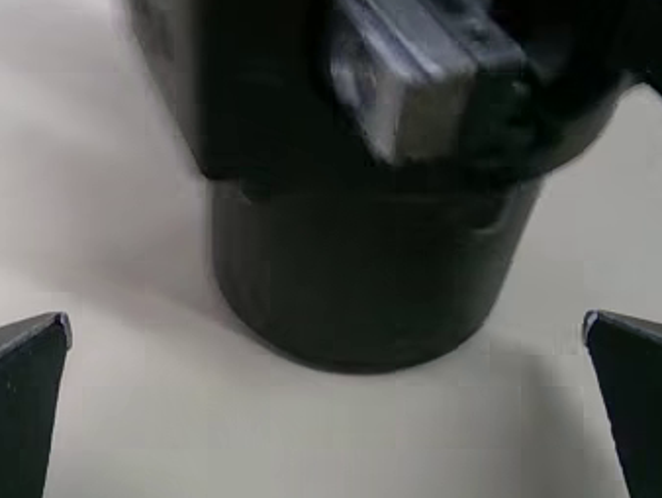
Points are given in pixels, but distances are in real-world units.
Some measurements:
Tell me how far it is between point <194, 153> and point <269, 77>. 13 millimetres
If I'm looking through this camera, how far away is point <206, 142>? 72 millimetres
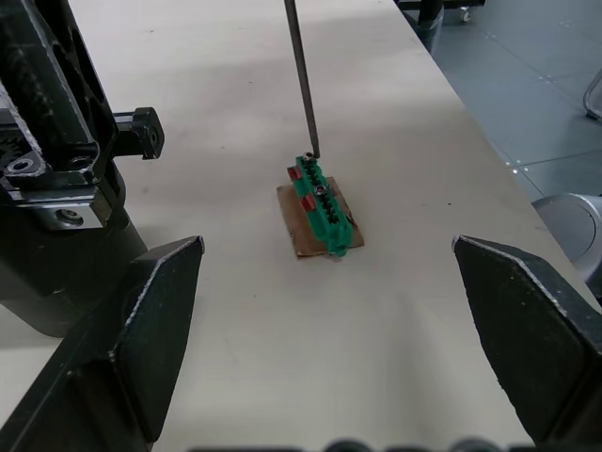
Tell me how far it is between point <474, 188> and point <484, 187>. 5 millimetres
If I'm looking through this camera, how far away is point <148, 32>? 298 millimetres
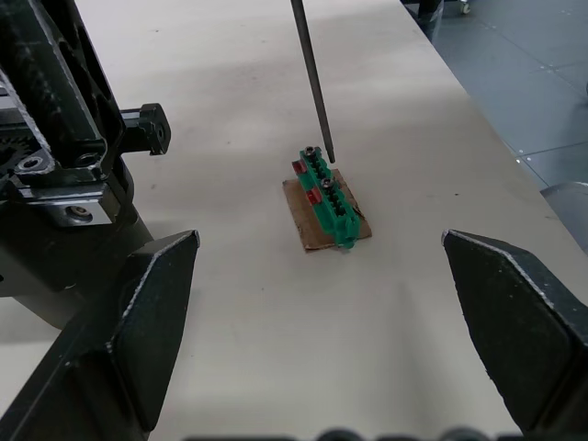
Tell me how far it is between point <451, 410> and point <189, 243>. 88 millimetres
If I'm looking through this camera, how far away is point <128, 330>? 60 millimetres
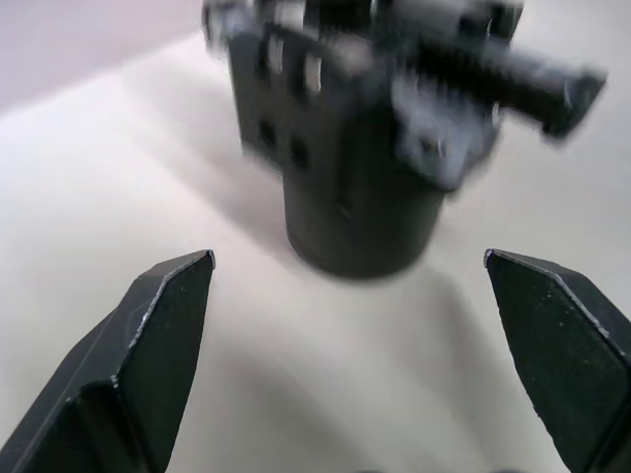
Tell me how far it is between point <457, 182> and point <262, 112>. 42 millimetres
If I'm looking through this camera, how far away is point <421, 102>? 72 millimetres
